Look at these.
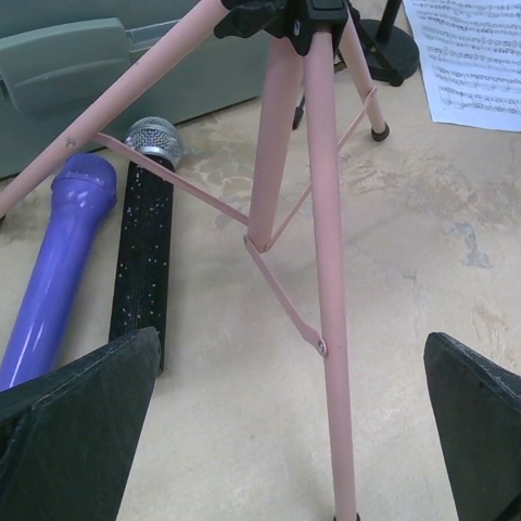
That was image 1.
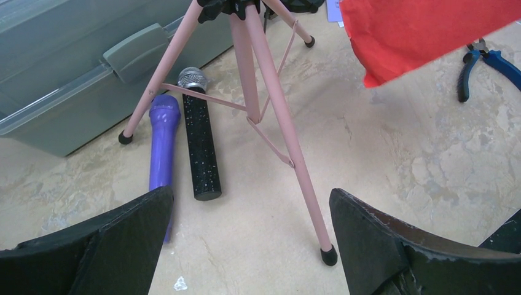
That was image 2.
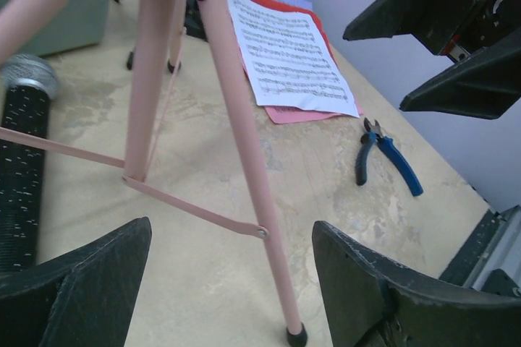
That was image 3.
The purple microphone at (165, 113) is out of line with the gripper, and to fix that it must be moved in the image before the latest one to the right.
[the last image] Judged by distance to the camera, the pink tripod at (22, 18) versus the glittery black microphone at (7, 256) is closer.
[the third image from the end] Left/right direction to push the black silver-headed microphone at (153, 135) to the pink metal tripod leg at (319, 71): right.
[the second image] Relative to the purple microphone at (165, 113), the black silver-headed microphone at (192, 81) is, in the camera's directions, 36 millimetres to the right, 57 millimetres up and 25 millimetres forward.
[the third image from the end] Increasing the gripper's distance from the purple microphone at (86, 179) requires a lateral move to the right.
